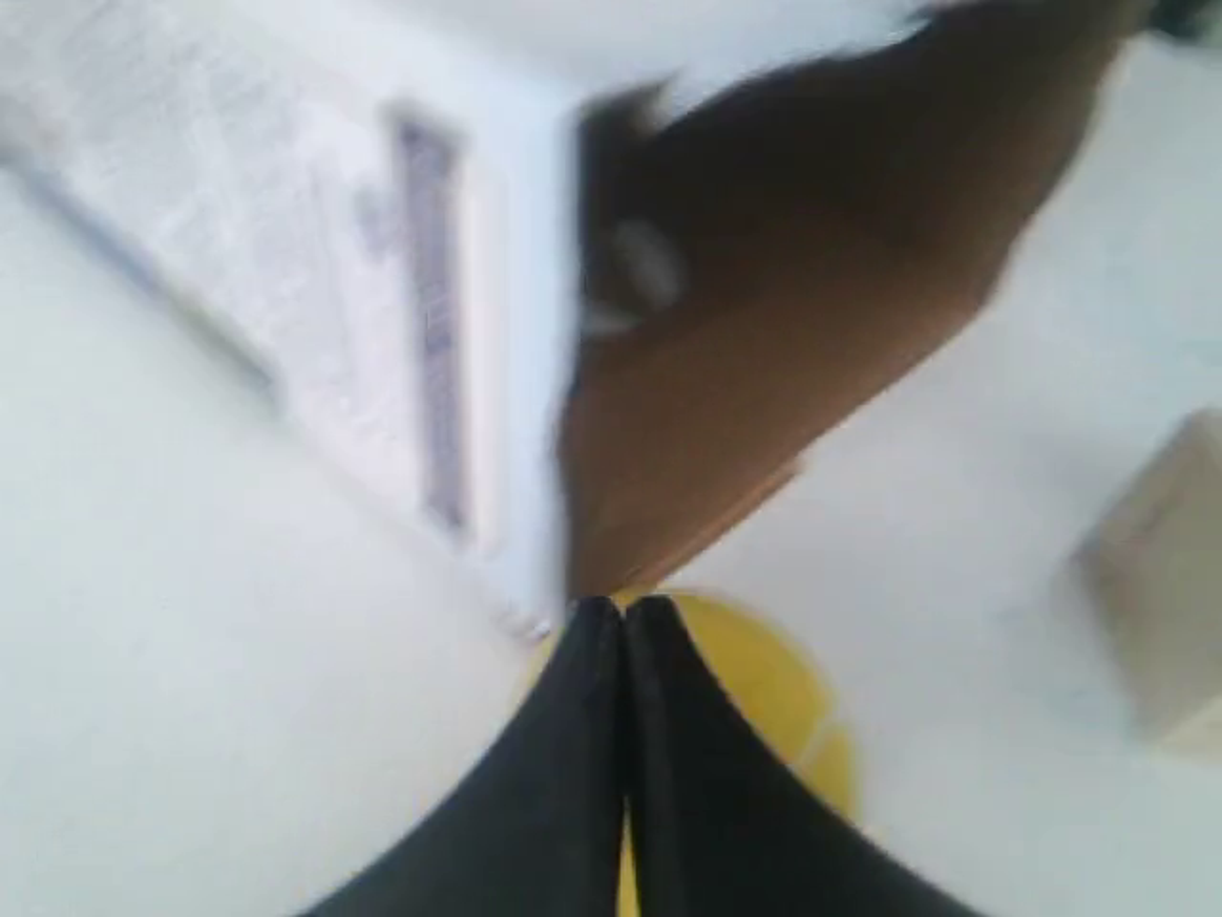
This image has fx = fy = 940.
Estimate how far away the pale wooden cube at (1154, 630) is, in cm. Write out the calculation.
Actual span ≈ 6.5 cm
Endpoints: (1154, 461), (1154, 740)
Span in the image = 740 - 461 = 279 px
Depth = focal length * actual span / span in the image = 940 * 6.5 / 279 = 21.9 cm
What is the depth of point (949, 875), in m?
0.189
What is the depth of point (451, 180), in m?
0.129
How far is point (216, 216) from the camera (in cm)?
18.7
